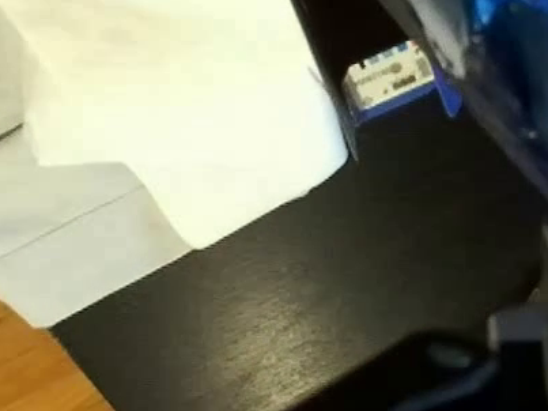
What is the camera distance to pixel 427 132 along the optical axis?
49.0 cm

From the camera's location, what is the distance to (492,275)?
538mm

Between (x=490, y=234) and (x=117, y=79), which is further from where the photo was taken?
(x=490, y=234)

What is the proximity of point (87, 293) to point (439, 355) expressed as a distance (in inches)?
15.06

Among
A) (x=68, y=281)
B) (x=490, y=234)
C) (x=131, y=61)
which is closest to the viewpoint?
(x=131, y=61)

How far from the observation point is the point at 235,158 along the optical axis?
448mm

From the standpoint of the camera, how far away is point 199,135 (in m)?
0.44

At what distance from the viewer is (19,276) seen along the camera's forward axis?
0.47 m

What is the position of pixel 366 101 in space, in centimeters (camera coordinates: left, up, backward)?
(-3.0, 3.3, -31.8)

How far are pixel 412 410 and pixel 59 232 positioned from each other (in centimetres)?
37.2

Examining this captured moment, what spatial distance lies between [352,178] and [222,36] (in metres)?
0.12

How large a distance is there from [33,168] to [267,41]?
0.12 metres

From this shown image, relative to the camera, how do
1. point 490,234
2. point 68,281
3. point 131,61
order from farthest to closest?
point 490,234
point 68,281
point 131,61

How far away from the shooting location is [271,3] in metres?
0.41

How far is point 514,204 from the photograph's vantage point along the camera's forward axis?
20.34 inches

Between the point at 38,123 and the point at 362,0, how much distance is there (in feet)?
0.61

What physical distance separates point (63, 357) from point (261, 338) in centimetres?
97.4

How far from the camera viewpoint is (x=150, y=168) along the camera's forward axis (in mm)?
445

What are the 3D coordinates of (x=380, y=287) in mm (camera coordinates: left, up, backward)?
(-57, -44, -534)

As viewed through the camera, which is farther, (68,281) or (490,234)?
(490,234)

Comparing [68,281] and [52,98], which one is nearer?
[52,98]

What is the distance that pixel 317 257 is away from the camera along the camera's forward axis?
0.52 meters

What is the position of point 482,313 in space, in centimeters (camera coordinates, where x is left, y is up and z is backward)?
(-11.7, -6.1, -55.1)
